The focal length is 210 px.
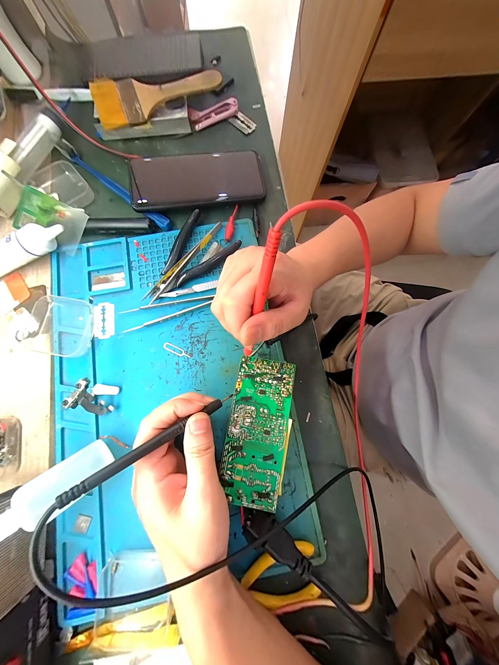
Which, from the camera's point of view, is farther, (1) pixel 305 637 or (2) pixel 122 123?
(2) pixel 122 123

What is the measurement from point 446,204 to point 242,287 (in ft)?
0.937

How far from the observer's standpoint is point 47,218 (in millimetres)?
253

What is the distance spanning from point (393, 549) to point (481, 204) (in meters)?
1.269

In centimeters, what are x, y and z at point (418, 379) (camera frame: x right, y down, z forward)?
(22.4, 6.2, 27.8)

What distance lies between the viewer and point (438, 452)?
0.234m

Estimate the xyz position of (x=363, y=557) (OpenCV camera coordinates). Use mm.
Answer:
(111, 220, 206)

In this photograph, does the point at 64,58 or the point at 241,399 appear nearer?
the point at 241,399

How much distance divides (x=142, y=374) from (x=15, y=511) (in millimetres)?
129

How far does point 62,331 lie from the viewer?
23.7cm

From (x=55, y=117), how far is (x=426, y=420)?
1.954 ft

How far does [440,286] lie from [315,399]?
636mm

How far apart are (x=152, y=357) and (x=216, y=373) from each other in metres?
0.075

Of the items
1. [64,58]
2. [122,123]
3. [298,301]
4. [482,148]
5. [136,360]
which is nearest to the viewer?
[298,301]

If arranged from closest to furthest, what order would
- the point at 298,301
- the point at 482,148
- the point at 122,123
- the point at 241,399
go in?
1. the point at 298,301
2. the point at 241,399
3. the point at 122,123
4. the point at 482,148

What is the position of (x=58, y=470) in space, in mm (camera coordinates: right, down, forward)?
(-165, 119, 182)

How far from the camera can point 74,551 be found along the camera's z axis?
7.88 inches

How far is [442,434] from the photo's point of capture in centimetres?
23.8

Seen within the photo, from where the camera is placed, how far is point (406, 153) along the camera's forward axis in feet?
3.364

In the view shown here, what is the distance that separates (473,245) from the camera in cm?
24.5

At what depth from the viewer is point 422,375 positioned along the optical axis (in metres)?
0.274

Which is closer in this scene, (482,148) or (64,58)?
(64,58)

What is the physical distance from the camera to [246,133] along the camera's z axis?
11.83 inches
